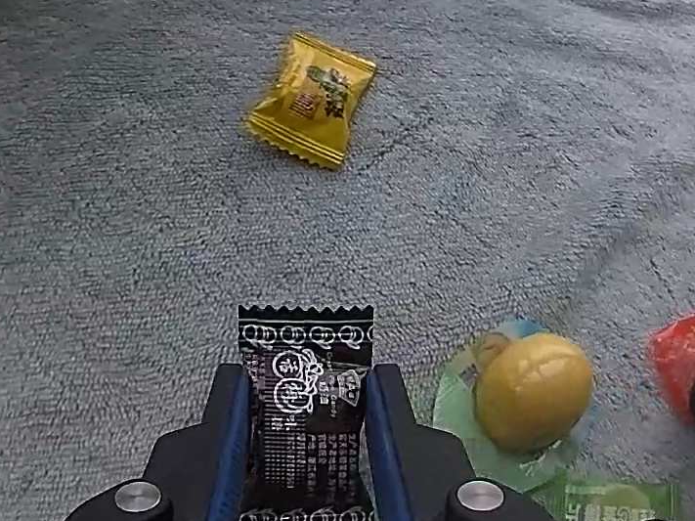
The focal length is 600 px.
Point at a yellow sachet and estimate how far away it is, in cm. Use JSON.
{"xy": [306, 113], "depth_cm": 16.6}
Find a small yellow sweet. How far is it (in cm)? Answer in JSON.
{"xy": [534, 387], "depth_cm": 12.6}
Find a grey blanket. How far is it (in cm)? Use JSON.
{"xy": [2, 250], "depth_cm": 14.0}
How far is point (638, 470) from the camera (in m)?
0.133
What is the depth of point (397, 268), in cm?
15.4
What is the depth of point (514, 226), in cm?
16.6
